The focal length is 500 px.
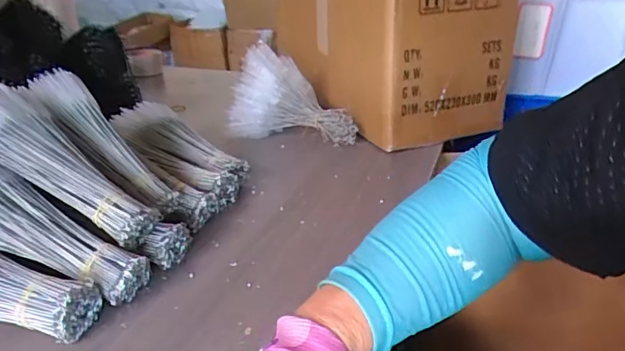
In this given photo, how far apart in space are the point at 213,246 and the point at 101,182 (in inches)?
5.44

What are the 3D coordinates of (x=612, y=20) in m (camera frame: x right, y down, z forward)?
(0.512, -0.264, 0.849)

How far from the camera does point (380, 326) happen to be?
0.284 metres

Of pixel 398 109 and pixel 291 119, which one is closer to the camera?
pixel 398 109

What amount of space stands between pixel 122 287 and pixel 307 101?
513mm

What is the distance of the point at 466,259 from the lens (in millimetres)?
305

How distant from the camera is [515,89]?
85.3 cm

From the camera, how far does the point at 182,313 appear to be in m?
0.461

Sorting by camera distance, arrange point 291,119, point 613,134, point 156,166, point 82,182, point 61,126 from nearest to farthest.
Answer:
1. point 613,134
2. point 82,182
3. point 61,126
4. point 156,166
5. point 291,119

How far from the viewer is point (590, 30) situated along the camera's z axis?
2.754ft

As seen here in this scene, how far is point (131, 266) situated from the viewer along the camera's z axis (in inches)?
18.22

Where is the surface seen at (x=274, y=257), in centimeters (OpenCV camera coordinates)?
(-4.1, 9.1, 54.7)

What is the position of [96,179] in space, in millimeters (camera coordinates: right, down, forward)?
(-223, 4, 512)

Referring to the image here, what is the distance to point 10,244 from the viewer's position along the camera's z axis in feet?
1.553

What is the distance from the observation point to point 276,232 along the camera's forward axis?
59.4 cm

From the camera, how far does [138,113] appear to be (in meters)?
0.807

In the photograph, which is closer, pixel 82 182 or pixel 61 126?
pixel 82 182

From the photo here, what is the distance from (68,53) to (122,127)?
0.225 meters

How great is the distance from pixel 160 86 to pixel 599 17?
1.119 m

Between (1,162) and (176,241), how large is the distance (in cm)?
19.6

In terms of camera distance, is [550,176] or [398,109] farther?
[398,109]

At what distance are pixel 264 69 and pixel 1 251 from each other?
1.690ft

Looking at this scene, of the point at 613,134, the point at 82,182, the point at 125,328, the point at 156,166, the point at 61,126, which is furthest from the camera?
the point at 156,166
